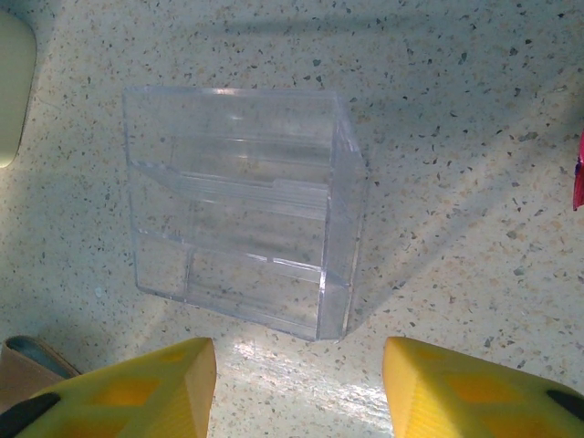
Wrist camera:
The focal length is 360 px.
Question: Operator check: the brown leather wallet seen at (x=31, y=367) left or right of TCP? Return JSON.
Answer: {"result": "left"}

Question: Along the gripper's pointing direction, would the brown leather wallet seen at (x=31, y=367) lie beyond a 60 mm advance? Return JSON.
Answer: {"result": true}

